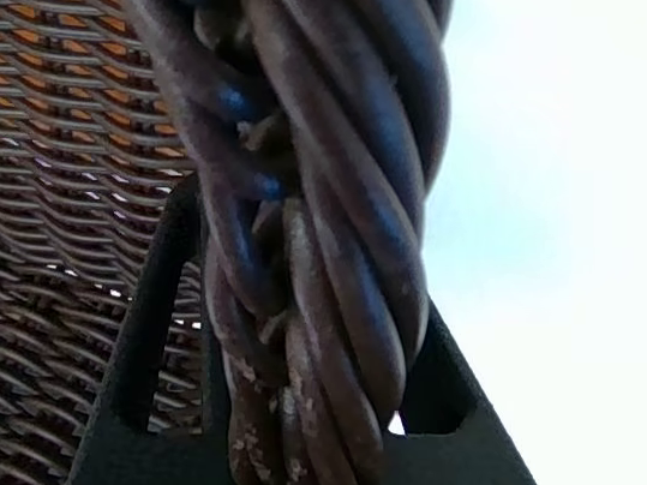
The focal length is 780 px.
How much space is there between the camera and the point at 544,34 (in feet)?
1.281

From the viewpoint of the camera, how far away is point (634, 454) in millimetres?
451

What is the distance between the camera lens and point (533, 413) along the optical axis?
1.496 feet

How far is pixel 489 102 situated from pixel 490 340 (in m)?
0.131

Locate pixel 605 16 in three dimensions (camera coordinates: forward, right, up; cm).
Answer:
(38.2, 12.7, 10.5)

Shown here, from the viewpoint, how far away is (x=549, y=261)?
426 millimetres

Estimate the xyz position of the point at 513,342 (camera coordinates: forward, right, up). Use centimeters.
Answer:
(44.5, 9.9, -5.4)

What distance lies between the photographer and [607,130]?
0.399 m

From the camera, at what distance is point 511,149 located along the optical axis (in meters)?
0.412

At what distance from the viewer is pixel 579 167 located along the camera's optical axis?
40.7 cm

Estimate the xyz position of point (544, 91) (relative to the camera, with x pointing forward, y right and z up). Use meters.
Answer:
(0.399, 0.105, 0.074)

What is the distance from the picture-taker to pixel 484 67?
401 mm

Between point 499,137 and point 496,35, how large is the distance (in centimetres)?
5.1

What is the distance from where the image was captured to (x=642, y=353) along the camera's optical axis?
1.418ft
